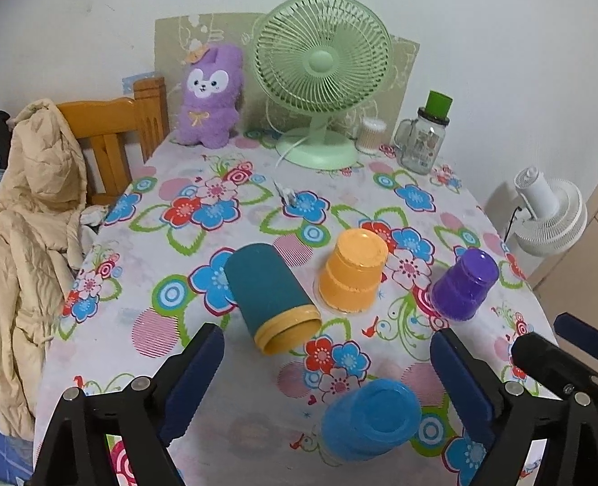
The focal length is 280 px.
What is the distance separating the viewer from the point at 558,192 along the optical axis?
57.0 centimetres

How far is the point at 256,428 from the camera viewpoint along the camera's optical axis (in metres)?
0.207

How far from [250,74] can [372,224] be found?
432 millimetres

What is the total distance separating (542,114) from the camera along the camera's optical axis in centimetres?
55.5

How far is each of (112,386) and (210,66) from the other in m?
0.568

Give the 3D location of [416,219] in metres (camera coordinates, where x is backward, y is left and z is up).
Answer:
(-0.445, -0.200, 0.040)

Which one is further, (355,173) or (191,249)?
(355,173)

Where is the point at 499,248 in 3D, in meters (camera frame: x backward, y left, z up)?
(-0.424, -0.375, -0.008)

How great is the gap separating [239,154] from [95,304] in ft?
1.281

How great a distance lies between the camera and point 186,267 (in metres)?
0.328

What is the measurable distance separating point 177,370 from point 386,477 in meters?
0.229

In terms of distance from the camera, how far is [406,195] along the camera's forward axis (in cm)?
49.7

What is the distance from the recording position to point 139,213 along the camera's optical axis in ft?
1.270

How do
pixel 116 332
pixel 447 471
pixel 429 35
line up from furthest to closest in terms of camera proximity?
pixel 429 35 > pixel 116 332 > pixel 447 471

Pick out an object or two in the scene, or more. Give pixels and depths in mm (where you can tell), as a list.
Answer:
- cotton swab tub [370,134]: 572 mm
- beige jacket [24,224]
- blue cup [369,420]: 154 mm
- orange cup [354,271]: 260 mm
- purple plush toy [211,98]: 480 mm
- green desk fan [322,80]: 367 mm

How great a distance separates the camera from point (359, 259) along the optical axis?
0.258 metres

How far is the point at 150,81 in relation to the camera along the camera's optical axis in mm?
473

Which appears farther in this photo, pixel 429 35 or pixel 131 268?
pixel 429 35
